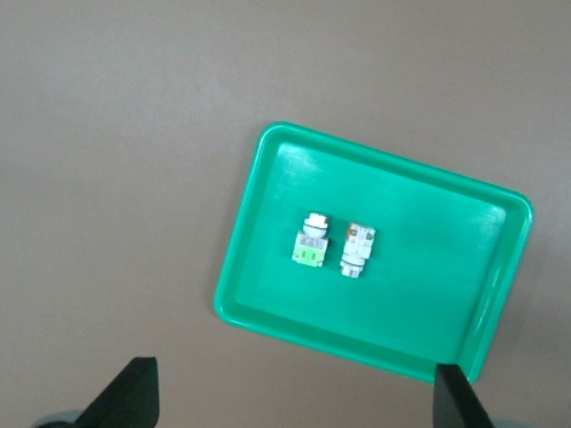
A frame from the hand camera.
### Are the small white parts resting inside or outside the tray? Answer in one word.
Inside

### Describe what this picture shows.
Two small, mostly white parts, one with a light green section, lie in a green tray on a plain greyish-brown surface, with dark gripper fingers at the bottom edge.

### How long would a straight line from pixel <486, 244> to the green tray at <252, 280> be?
296 mm

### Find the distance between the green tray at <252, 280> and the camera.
598 mm

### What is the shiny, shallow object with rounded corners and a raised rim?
It is a green tray.

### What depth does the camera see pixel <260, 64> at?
567 mm

